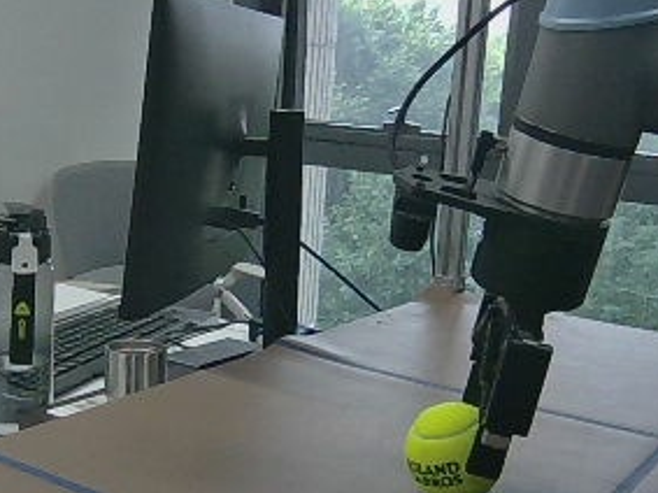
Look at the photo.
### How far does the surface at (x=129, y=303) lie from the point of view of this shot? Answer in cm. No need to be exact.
104 cm

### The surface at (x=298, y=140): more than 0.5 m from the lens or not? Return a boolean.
true

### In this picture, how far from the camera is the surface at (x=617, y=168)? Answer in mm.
613 mm

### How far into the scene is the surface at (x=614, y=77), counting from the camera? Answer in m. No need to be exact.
0.59 m

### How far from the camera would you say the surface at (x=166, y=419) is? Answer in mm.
854 mm

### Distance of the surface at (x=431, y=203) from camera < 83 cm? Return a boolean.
true

